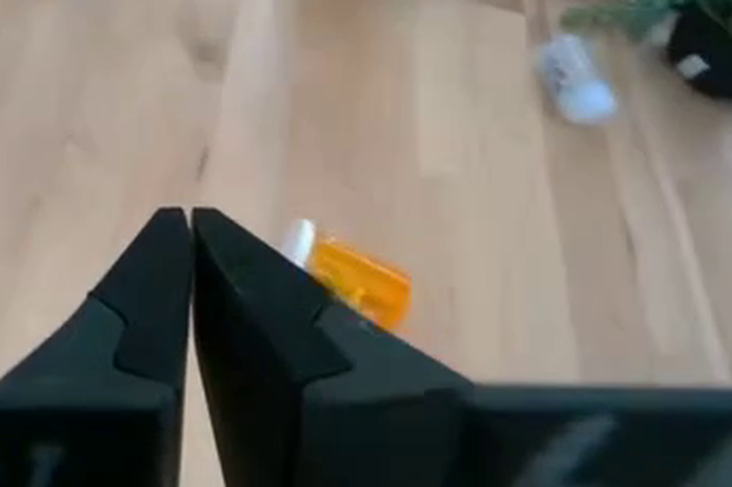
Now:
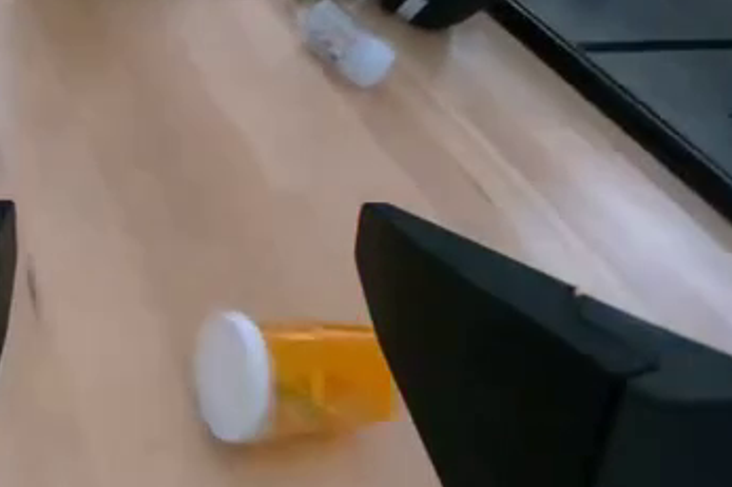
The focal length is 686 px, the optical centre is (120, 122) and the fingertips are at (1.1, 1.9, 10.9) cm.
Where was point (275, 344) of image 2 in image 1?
[319, 244]
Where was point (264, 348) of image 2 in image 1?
[310, 241]
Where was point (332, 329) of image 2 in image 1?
[376, 263]
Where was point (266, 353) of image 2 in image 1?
[314, 248]
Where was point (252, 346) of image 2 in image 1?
[304, 237]
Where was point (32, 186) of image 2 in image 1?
[236, 103]
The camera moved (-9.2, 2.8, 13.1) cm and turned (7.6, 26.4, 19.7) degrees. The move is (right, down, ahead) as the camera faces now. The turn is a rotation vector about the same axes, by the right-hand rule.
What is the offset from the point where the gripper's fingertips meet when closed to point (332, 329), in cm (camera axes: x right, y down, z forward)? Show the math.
In image 1: (376, 263)
Lens distortion: small
Without the rotation = (376, 263) rotated by (-7.6, -26.4, -19.7) degrees = (103, 308)
Shift in x = 103 - 332 = -229 px
Pixels from centre = 103 - 120 = -17 px
Depth = (focal length * move right - pixels from centre * move ahead) / shift = (686 * (-9.2) - (-17) * 13.1) / (-229) = (-6311.2 - (-222.7)) / (-229) = -6088.5 / (-229) = 26.6 cm
Right of the camera = (x - centre x) * depth / focal length = (332 - 120) * 26.6 / 686 = 8.2 cm
Down from the camera = (y - centre y) * depth / focal length = (329 - 122) * 26.6 / 686 = 8.0 cm
From the fingertips = (right, down, depth) - fingertips = (8.2, 8.0, 26.6) - (1.1, 1.9, 10.9) = (7.1, 6.1, 15.7) cm
Would the fingertips close on that exact spot? no
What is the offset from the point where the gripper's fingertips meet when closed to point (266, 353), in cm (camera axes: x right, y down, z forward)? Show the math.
In image 1: (314, 248)
Lens distortion: small
Without the rotation = (314, 248) rotated by (-7.6, -26.4, -19.7) degrees = (45, 319)
Shift in x = 45 - 266 = -221 px
Pixels from centre = 45 - 120 = -75 px
Depth = (focal length * move right - pixels from centre * move ahead) / shift = (686 * (-9.2) - (-75) * 13.1) / (-221) = (-6311.2 - (-982.5)) / (-221) = -5328.7 / (-221) = 24.1 cm
Right of the camera = (x - centre x) * depth / focal length = (266 - 120) * 24.1 / 686 = 5.1 cm
Down from the camera = (y - centre y) * depth / focal length = (353 - 122) * 24.1 / 686 = 8.1 cm
From the fingertips = (right, down, depth) - fingertips = (5.1, 8.1, 24.1) - (1.1, 1.9, 10.9) = (4.0, 6.2, 13.2) cm
Would the fingertips close on that exact spot? no
